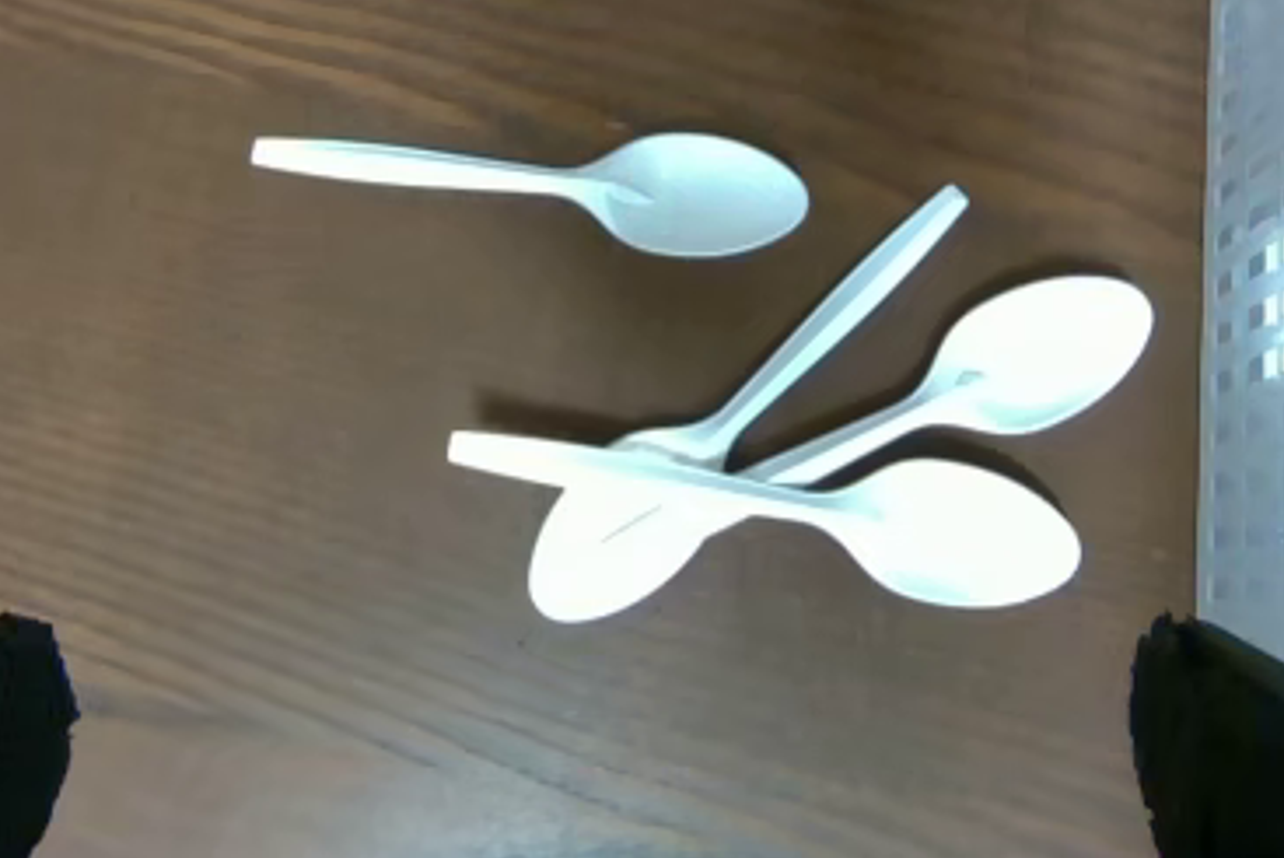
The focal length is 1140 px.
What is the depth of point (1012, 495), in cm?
30.5
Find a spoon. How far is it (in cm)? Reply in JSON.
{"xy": [953, 537], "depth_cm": 30.6}
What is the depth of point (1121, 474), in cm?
31.3
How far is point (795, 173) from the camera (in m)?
0.339
